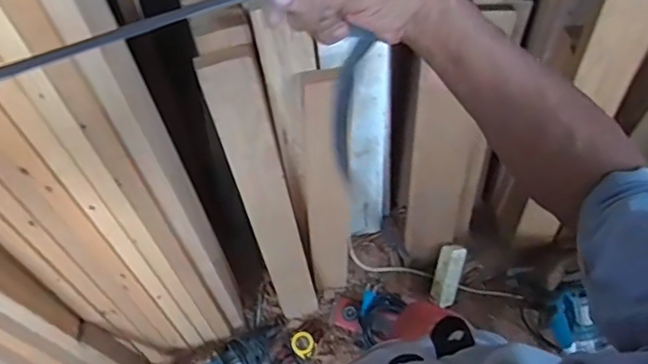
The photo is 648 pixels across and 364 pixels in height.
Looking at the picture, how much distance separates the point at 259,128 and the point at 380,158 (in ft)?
1.300

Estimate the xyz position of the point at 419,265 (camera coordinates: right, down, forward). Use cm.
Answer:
(25.5, 22.6, 146.5)

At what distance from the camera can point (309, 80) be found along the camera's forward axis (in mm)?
923

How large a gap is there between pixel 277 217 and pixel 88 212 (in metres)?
0.397

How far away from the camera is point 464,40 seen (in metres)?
0.414

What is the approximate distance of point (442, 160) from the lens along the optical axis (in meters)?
1.285

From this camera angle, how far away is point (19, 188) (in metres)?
0.819

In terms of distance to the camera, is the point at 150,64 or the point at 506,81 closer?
the point at 506,81

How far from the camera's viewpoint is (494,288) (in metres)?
1.462

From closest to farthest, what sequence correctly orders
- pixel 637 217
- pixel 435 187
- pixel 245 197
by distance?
pixel 637 217 < pixel 245 197 < pixel 435 187

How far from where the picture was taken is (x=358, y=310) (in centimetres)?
135.2

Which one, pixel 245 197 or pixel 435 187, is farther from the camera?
pixel 435 187

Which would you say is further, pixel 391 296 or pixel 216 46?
pixel 391 296

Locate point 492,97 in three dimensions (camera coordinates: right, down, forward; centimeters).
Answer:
(13.2, -6.7, 42.8)

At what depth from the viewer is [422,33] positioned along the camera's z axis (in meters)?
0.416

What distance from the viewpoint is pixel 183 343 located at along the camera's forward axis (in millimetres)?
1360

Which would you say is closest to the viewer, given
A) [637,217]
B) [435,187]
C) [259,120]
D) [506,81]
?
[637,217]

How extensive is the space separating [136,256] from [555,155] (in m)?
0.824

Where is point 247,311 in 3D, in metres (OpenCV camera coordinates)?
(-0.199, 0.341, 1.429)

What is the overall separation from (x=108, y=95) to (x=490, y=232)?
44.82 inches

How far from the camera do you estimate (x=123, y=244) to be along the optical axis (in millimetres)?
993

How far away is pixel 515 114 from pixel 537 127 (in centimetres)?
2.0

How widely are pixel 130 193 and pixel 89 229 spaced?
0.114 metres
